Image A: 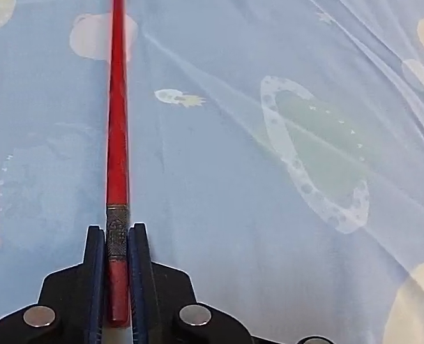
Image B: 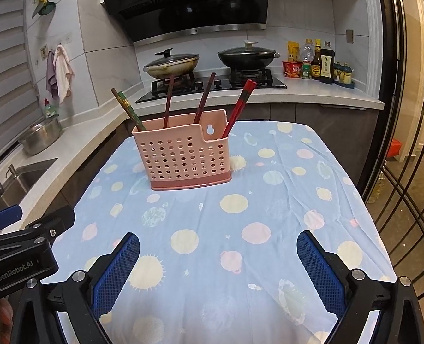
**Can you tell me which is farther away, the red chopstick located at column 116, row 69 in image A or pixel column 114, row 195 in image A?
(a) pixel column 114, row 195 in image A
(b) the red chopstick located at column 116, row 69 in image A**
b

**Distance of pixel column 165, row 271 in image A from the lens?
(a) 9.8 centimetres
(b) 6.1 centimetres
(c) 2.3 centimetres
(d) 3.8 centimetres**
a

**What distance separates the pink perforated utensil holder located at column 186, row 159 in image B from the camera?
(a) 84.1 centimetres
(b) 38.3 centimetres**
b

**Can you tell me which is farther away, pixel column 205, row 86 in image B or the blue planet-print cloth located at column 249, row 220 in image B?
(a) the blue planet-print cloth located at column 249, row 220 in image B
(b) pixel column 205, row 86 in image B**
b

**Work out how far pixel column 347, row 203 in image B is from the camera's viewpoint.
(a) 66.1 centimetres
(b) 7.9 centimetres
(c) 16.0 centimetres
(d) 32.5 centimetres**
d

